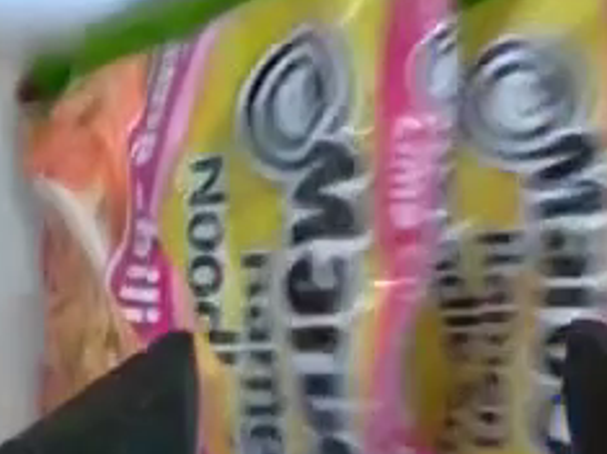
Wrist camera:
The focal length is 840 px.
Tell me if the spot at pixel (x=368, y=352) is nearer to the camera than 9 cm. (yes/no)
no
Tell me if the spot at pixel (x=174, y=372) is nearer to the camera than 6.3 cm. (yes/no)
no
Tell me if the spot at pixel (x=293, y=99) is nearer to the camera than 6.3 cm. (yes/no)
no
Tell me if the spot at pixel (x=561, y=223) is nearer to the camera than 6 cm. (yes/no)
no
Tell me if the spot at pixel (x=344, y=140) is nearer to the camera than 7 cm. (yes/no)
no
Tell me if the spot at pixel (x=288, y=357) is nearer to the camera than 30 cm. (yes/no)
yes
